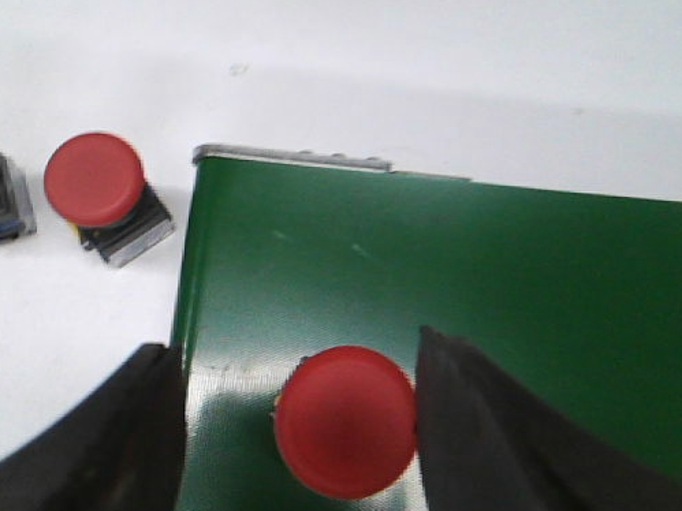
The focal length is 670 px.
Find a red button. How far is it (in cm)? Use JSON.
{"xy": [347, 424], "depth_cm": 14.0}
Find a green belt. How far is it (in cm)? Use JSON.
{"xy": [543, 301], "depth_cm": 26.0}
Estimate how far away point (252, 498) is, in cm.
23.9
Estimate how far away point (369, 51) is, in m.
0.36
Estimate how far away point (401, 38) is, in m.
0.36
